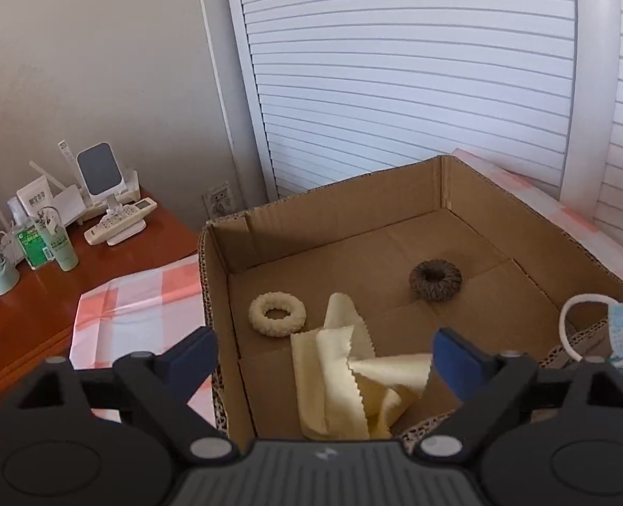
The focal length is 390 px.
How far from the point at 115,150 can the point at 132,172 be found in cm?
9.2

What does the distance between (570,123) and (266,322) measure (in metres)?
0.40

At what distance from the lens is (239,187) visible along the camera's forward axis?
3.454 ft

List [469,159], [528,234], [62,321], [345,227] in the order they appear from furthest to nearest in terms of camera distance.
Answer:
[469,159], [62,321], [345,227], [528,234]

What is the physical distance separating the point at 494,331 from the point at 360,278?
12.7cm

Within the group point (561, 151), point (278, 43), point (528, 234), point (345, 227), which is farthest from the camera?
point (278, 43)

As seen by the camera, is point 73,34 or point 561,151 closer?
point 561,151

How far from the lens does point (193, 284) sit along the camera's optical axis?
38.5 cm

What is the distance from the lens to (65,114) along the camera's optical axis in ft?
2.21

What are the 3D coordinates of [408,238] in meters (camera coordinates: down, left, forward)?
(-0.014, -0.095, 0.376)

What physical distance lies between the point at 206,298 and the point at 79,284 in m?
0.38

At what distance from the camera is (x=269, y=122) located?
0.91 meters

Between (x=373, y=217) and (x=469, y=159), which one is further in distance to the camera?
(x=469, y=159)

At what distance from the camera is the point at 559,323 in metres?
0.24

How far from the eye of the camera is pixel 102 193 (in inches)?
22.85

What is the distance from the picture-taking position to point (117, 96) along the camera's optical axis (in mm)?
737

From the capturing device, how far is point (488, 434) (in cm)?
6.1

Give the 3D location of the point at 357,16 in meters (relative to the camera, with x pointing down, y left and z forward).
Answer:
(-0.387, -0.073, 0.554)

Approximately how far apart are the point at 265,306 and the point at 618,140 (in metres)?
0.41

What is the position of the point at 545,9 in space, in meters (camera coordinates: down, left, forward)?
(-0.284, -0.272, 0.331)

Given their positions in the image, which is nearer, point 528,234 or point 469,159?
point 528,234

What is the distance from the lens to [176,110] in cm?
84.4

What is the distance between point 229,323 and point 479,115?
432 millimetres
